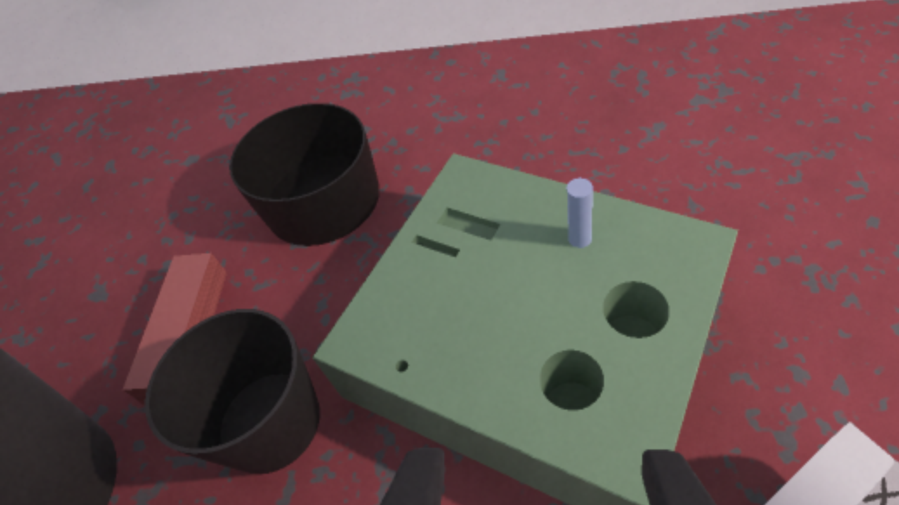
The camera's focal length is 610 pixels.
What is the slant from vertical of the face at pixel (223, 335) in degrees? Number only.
8
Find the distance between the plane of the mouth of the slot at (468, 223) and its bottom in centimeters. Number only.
0.5
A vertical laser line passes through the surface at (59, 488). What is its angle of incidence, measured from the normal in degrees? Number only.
86
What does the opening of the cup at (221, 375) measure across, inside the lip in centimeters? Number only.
5.4
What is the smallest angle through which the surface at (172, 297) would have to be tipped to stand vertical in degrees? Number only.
90
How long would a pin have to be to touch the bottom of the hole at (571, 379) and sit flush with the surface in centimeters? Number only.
2.9
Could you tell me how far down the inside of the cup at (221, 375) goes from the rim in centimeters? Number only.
4.4
